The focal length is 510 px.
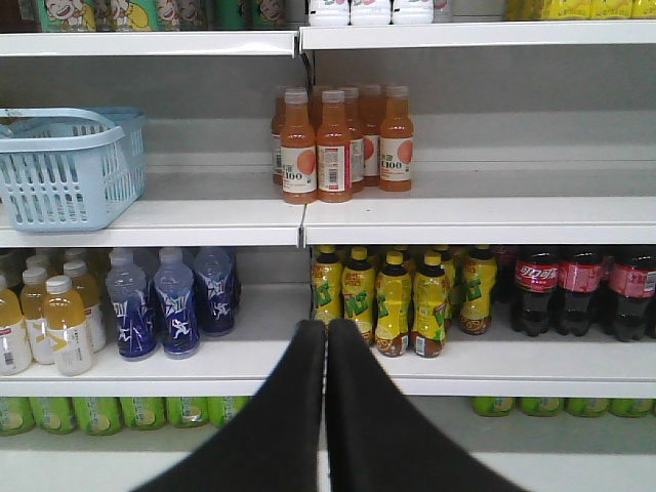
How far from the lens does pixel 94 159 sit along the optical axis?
30.32 inches

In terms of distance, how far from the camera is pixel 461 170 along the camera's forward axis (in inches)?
44.36

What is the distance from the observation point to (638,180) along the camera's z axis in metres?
1.021

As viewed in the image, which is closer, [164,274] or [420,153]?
[164,274]

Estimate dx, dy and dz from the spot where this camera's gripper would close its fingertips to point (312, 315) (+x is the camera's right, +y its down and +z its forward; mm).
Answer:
(-31, 160, 1015)

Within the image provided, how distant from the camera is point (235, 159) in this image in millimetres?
1144

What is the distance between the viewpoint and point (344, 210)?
89.4 cm

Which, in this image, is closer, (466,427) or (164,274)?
(164,274)

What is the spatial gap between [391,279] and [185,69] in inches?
24.51

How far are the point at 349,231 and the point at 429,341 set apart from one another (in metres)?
0.297

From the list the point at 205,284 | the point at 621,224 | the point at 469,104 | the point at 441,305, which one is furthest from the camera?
the point at 469,104

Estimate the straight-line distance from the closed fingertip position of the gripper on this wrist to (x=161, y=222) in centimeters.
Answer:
78.0

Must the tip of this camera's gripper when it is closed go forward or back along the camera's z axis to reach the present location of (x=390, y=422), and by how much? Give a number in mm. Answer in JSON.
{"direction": "back", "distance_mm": 45}

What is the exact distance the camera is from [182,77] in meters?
1.090

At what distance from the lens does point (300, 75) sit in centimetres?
109.1

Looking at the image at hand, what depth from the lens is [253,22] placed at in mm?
986

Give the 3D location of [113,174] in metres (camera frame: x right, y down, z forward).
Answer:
(-0.348, -0.092, 0.833)

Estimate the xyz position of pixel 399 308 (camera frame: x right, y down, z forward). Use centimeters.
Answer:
(13.7, 14.5, 94.9)

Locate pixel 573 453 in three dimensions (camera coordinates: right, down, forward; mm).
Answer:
(523, 472, 1078)

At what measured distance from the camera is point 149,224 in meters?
0.840

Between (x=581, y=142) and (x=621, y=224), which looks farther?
(x=581, y=142)

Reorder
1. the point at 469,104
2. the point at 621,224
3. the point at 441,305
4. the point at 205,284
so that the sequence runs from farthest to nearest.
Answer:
1. the point at 469,104
2. the point at 205,284
3. the point at 441,305
4. the point at 621,224

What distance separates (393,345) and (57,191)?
25.06 inches

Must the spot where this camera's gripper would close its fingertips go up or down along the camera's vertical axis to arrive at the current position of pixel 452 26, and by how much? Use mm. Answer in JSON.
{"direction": "up", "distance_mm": 311}

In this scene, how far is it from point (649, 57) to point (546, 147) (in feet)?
0.854

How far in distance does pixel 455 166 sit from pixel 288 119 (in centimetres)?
43.2

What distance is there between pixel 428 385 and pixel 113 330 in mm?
650
